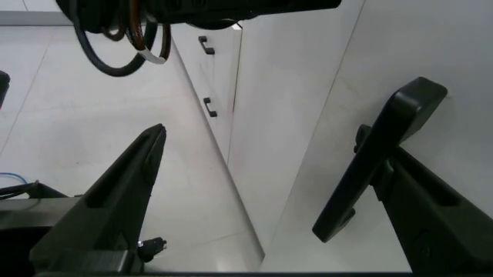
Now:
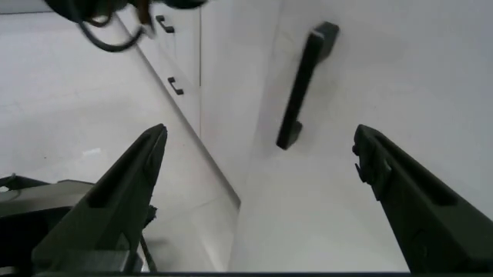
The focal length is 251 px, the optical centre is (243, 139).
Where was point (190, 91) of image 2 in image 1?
[222, 115]
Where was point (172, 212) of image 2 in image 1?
[186, 242]
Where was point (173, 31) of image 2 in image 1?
[213, 52]
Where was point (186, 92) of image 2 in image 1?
[219, 115]
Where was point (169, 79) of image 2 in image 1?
[205, 100]
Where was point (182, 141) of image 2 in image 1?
[210, 165]
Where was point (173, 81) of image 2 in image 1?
[208, 102]
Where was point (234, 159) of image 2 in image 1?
[259, 197]
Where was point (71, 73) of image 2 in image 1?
[118, 83]
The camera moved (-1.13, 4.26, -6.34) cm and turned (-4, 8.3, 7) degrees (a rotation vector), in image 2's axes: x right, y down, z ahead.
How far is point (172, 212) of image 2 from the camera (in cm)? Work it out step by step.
Match in image 1: (186, 242)
Lens distortion: small
Without the rotation = (186, 242) rotated by (4, -8.3, -7) degrees = (161, 234)
Disparity in y = 234 − 212 = 22 px
Pixels from centre = 234 − 139 = 95 px
Depth = (focal length × move down − pixels from centre × move ahead) ÷ disparity = (251 × 4.26 − 95 × (-6.34)) ÷ 22 = (1069.26 − (-602.3)) ÷ 22 = 1671.56 ÷ 22 = 76.0 cm
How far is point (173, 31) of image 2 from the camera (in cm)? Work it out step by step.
Match in image 1: (213, 52)
Lens distortion: small
Without the rotation = (213, 52) rotated by (4, -8.3, -7) degrees = (162, 36)
Disparity in x = 162 − 173 = -11 px
Pixels from centre = 162 − 243 = -81 px
Depth = (focal length × move right − pixels from centre × move ahead) ÷ disparity = (251 × (-1.13) − (-81) × (-6.34)) ÷ (-11) = (-283.63 − 513.54) ÷ (-11) = -797.17 ÷ (-11) = 72.5 cm
